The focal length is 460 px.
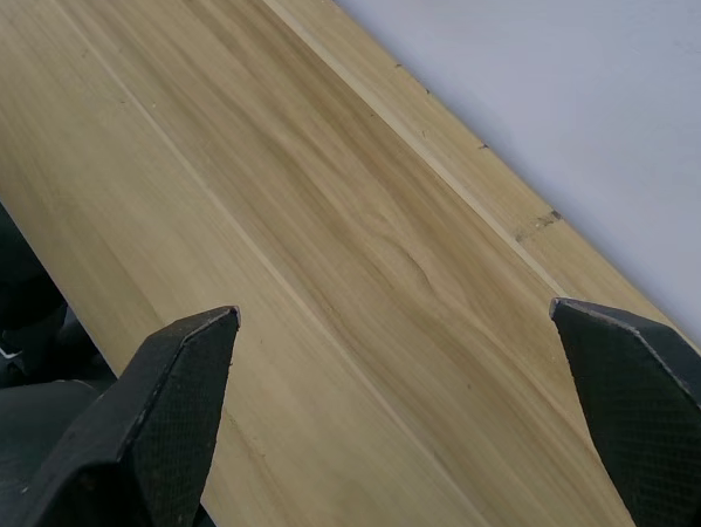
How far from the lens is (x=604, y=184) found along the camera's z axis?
0.301 metres

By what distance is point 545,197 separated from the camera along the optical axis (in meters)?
0.339

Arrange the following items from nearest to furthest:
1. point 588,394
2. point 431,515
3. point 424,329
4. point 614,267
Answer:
1. point 588,394
2. point 431,515
3. point 424,329
4. point 614,267

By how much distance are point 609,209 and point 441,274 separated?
129mm

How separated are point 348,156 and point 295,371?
0.496 feet

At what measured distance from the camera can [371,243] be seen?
0.289 m

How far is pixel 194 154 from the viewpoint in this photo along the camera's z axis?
0.971 ft

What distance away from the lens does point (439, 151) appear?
1.083 ft

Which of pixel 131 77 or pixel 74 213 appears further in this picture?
pixel 131 77

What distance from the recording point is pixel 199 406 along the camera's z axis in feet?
0.257

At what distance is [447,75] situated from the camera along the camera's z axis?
0.355 meters

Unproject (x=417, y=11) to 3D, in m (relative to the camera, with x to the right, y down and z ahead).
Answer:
(0.051, -0.193, 0.348)

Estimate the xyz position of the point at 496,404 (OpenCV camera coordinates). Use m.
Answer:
(0.084, 0.081, 0.258)

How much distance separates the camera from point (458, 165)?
0.327 metres

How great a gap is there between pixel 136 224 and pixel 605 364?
0.258 meters

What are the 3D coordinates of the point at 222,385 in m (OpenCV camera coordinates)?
(-0.026, 0.025, 0.092)

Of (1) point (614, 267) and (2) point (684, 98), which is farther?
(1) point (614, 267)

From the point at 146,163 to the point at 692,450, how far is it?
30.0 centimetres

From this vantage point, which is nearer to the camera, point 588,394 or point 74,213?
point 588,394

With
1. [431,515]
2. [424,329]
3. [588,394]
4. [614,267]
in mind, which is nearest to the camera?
[588,394]

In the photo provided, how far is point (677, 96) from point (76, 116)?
35.9 cm

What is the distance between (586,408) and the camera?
0.089 metres

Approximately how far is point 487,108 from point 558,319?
28.0 cm
